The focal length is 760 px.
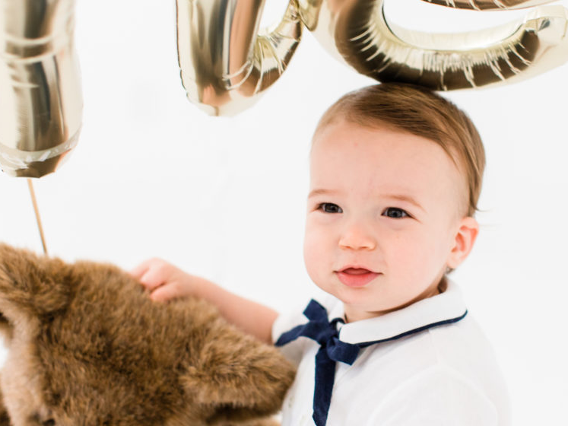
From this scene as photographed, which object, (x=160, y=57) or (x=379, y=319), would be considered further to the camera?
(x=160, y=57)

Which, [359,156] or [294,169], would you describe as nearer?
[359,156]

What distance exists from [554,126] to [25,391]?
65.0 inches

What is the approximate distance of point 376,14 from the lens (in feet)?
1.89

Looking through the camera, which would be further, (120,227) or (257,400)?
(120,227)

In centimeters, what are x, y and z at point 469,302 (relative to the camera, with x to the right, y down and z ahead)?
(40, 19, 162)

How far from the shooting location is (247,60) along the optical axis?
576 mm

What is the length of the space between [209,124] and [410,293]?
40.5 inches

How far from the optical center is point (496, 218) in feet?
6.23

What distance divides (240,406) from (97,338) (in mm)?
155

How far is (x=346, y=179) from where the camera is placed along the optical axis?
0.71 meters

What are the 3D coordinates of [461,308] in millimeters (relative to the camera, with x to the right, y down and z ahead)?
(175, 94, 738)

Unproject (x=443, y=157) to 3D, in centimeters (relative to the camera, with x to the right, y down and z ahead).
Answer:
(15, -5, 71)

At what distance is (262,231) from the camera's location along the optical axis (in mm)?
1804

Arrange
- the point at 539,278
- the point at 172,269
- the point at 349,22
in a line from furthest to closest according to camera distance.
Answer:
the point at 539,278
the point at 172,269
the point at 349,22

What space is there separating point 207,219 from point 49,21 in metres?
1.18

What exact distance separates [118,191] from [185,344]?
0.98 meters

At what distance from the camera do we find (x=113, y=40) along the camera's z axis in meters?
1.55

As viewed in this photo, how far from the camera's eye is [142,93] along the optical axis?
1.64 m

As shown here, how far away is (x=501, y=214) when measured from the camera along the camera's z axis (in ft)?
6.38

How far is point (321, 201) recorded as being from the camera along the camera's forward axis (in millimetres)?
732

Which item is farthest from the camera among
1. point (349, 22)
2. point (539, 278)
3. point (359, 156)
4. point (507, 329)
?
point (539, 278)

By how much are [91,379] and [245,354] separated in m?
0.15
